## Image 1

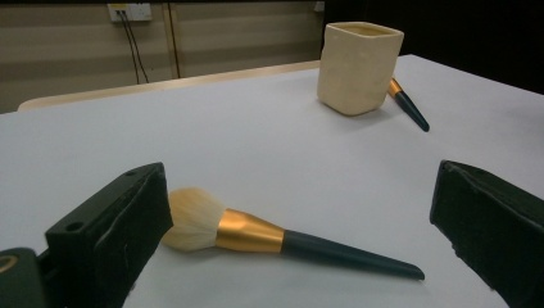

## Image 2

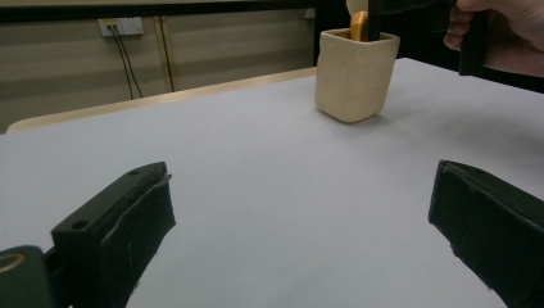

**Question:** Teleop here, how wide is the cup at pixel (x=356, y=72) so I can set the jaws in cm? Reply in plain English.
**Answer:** roughly 9.9 cm

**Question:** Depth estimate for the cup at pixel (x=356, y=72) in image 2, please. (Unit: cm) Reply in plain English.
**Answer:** Its depth is about 33.8 cm.

